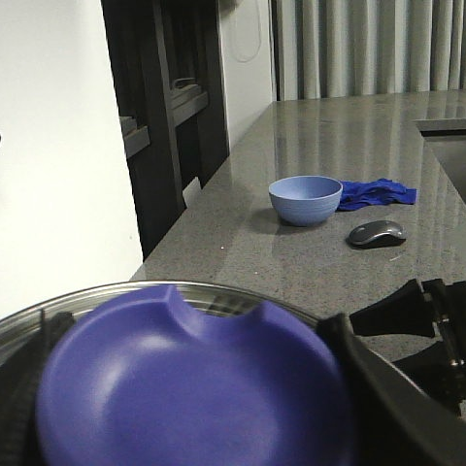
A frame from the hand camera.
[request] gripper aperture needed for the mouse?
[reply] 5 cm.
[request] hey which is further back, the blue cloth or the mouse
[reply] The blue cloth.
[request] Distance from the blue cloth located at (381, 192) to the mouse located at (375, 233)?
[reply] 22 cm.
